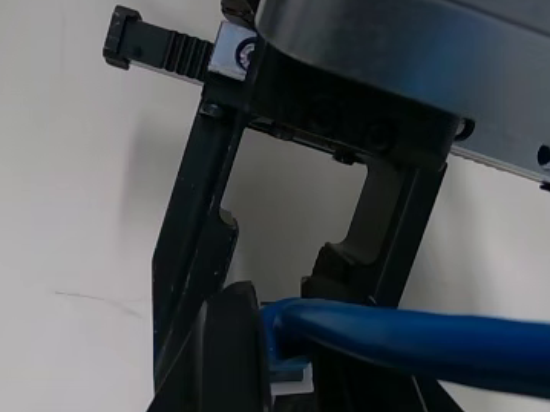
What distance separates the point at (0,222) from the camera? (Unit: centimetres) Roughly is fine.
The point at (0,222) sits about 16 centimetres away.
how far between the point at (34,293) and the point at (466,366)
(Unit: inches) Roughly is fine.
Around 5 inches, point to point.
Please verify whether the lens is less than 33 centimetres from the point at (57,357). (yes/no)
Yes.
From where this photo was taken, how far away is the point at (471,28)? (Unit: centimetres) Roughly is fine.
Approximately 7 centimetres.
